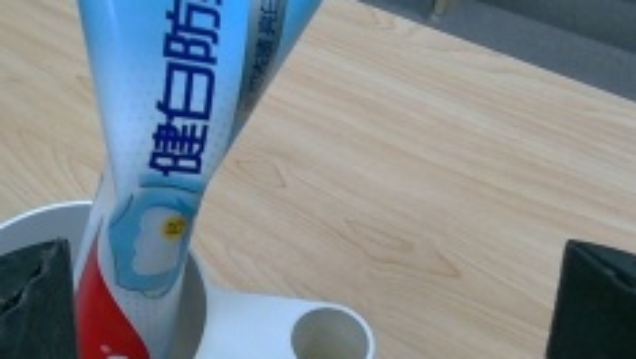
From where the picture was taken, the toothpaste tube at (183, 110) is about 4 inches away.
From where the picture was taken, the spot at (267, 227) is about 12 inches away.
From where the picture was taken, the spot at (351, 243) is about 12 inches away.
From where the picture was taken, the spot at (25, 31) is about 15 inches away.
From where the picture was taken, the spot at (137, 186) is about 4 inches away.
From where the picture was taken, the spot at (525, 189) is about 13 inches away.
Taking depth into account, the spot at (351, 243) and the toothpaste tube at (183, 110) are 8 inches apart.
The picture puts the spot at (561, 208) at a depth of 13 inches.
